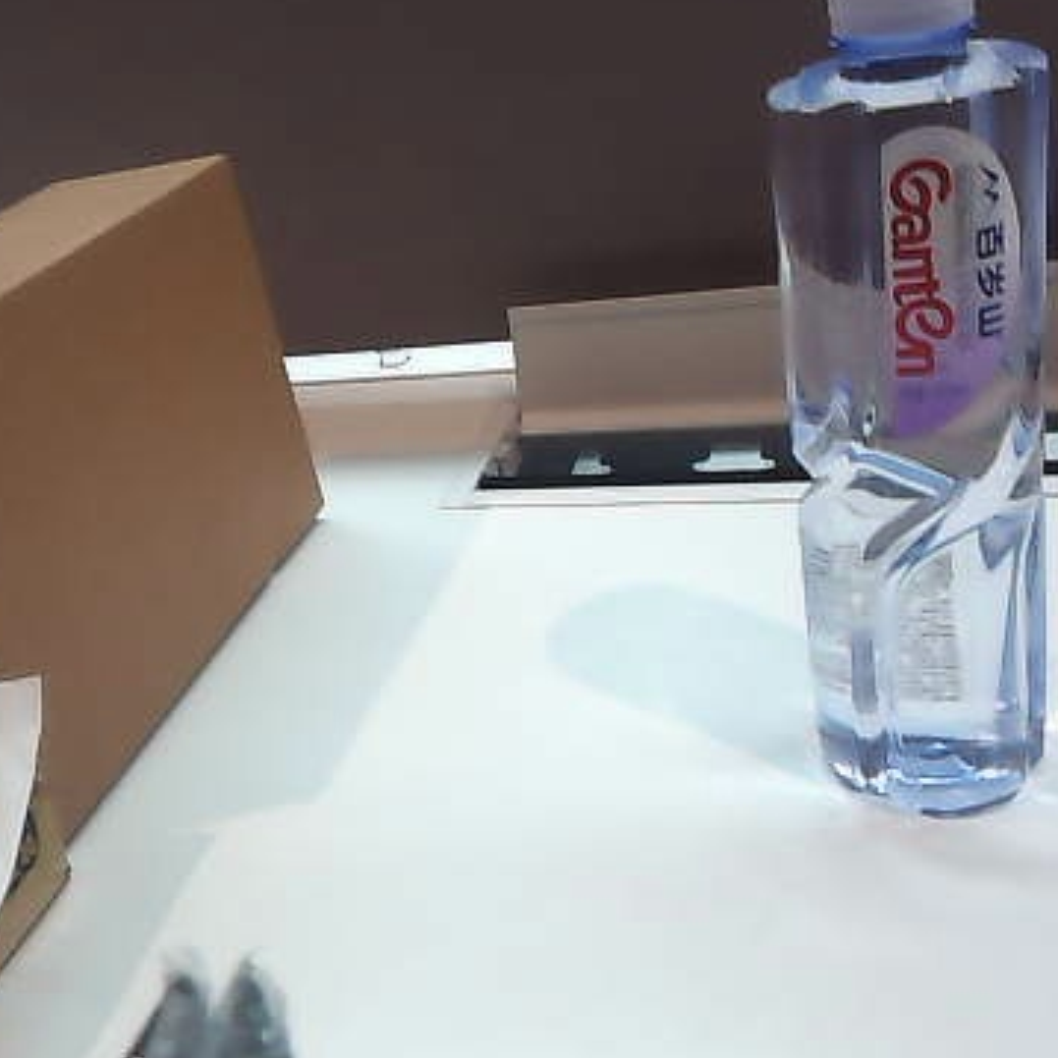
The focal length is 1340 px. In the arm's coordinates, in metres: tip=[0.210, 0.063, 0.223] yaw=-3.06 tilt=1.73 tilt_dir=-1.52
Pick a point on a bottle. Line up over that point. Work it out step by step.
Bottle: at (920, 387)
Spot straight below the gripper: below the image
Offset right in the image ≈ 0.134 m
Offset up in the image ≈ 0.237 m
Image right, in the arm's axes = (cos(yaw), sin(yaw)) = (cos(-3.06), sin(-3.06)) = (-0.997, -0.082)
Image up, in the arm's axes = (-sin(yaw), cos(yaw)) = (0.082, -0.997)
Move = offset right * image right + offset up * image up = 0.134 * (-0.997, -0.082) + 0.237 * (0.082, -0.997) = (-0.114, -0.247) m
New position = tip + move = (0.210, 0.063) + (-0.114, -0.247) = (0.096, -0.184) m
Distance to move = sqrt((-0.114)^2 + (-0.247)^2) = 0.272 m
Lined up before moving (within 0.02 m)? 0.272 >= 0.02, so no
